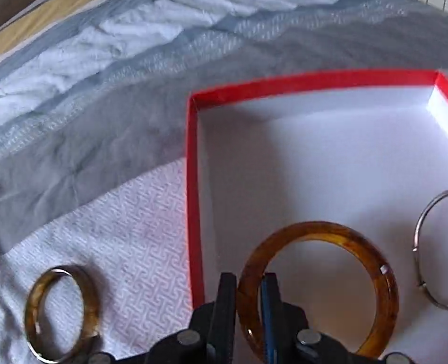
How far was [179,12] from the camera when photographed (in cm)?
46.3

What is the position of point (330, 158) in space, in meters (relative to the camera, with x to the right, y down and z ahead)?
(0.072, -0.017, 0.190)

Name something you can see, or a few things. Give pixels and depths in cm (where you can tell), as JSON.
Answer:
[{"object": "amber bangle", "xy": [376, 279]}, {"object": "red box", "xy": [197, 190], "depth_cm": 16.5}, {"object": "duvet cover", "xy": [72, 84], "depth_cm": 37.5}]

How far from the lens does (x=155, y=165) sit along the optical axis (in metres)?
0.217

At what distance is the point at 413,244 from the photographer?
144 mm

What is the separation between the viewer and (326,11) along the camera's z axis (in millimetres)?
369

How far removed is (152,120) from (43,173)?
12.6cm

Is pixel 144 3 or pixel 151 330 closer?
pixel 151 330

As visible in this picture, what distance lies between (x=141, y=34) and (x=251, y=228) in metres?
0.414

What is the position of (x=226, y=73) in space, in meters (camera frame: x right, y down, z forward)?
(0.001, -0.110, 0.281)

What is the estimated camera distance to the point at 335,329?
127 millimetres

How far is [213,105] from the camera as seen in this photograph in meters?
0.197

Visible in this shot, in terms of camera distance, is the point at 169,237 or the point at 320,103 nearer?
the point at 169,237

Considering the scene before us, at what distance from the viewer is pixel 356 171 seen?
181 millimetres

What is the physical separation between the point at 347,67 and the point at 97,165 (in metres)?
0.246

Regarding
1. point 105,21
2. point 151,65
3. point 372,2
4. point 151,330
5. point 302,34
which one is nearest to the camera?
point 151,330

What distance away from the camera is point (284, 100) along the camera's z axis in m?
0.198

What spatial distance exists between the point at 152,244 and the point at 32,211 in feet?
0.459
